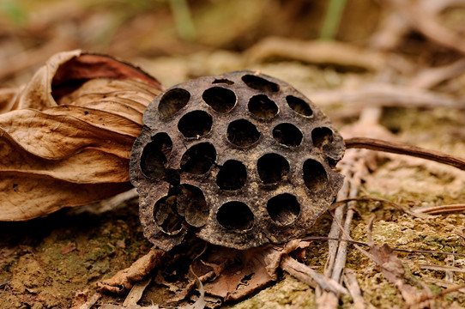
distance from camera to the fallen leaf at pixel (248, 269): 25 cm.
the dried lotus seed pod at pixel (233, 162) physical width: 9 cm.
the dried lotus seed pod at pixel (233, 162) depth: 25 cm.
